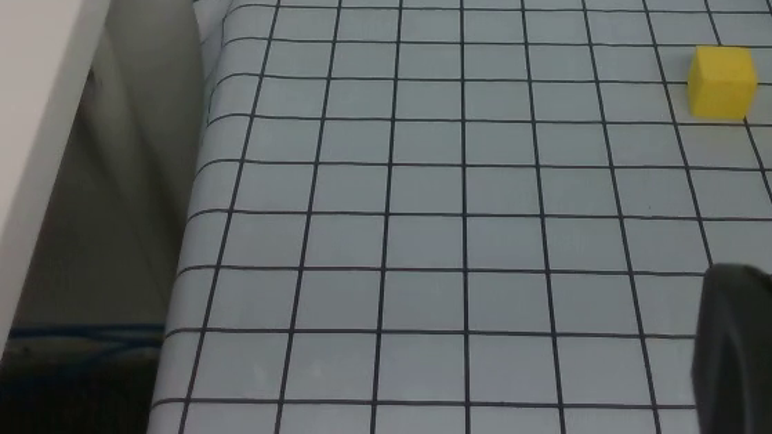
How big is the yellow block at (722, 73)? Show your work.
Physical size: about 5.2 cm
Edges: (720, 118), (724, 47)
Apparent size = sqrt((724 - 720)^2 + (118 - 47)^2) = 71 px
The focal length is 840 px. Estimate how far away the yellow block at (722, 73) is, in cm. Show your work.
Distance from the camera = focal length * physical size / apparent size = 840 * 5.2 / 71 = 61.5 cm
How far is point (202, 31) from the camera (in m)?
0.76
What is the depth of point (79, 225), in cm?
100.3
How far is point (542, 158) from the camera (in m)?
0.59
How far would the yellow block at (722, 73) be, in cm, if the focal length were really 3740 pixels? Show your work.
Distance from the camera = focal length * physical size / apparent size = 3740 * 5.2 / 71 = 273.9 cm
